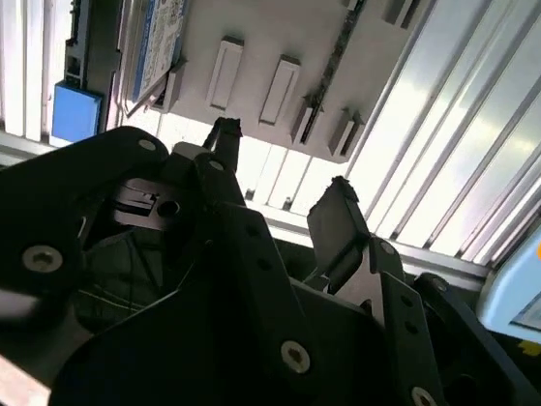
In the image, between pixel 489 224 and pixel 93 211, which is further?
pixel 489 224

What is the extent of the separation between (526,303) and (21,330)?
18.85 inches

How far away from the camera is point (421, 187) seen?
0.377 metres

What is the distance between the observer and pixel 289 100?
1.021ft

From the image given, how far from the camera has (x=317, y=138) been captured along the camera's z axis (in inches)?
13.38

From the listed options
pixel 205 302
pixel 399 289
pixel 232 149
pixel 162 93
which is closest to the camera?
pixel 205 302

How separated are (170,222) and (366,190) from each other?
0.986 ft

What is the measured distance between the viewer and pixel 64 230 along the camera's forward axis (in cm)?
6.7

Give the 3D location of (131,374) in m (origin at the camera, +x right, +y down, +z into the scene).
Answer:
(-0.021, 0.026, 0.058)

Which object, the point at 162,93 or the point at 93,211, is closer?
the point at 93,211

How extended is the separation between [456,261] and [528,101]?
180 mm

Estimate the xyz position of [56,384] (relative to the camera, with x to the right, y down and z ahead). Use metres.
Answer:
(-0.030, 0.026, 0.054)

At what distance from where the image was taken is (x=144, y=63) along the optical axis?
8.03 inches

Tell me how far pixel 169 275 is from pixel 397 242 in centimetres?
35.3

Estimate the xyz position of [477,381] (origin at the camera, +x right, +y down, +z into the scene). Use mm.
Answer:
(50, 43, 94)

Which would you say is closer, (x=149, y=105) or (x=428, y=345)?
(x=428, y=345)

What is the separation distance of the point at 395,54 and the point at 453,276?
26.4 cm

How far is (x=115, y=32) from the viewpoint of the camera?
155 mm

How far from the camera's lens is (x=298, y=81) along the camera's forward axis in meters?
0.312

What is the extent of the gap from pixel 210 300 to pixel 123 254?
4.745ft

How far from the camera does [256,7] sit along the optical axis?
281mm

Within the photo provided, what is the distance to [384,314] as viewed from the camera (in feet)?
0.289

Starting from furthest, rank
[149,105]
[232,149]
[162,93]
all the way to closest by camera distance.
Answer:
[162,93], [149,105], [232,149]
